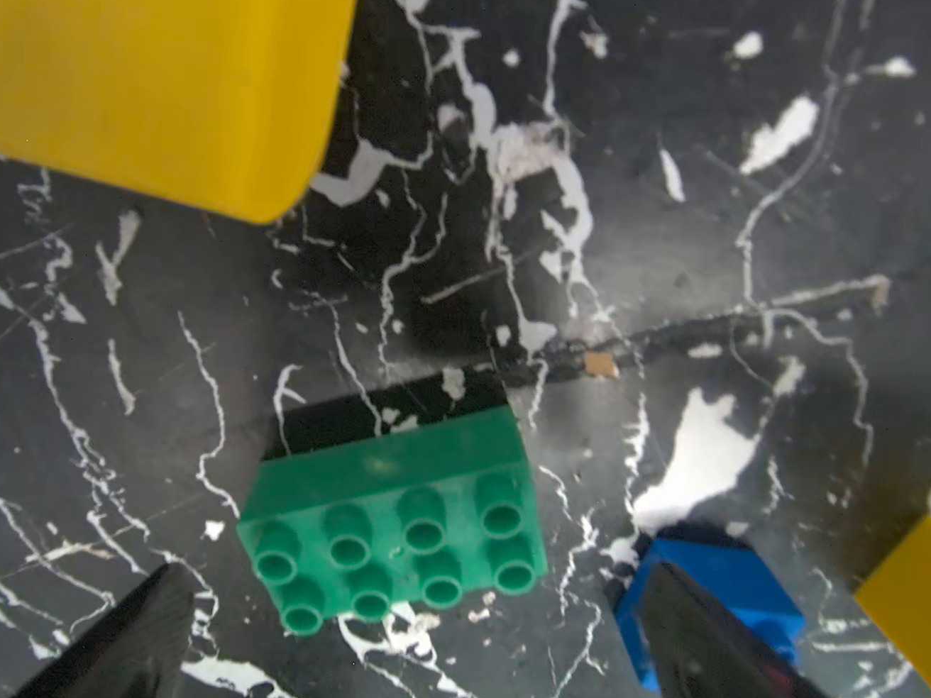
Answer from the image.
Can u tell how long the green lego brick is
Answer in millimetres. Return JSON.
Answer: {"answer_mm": 60}
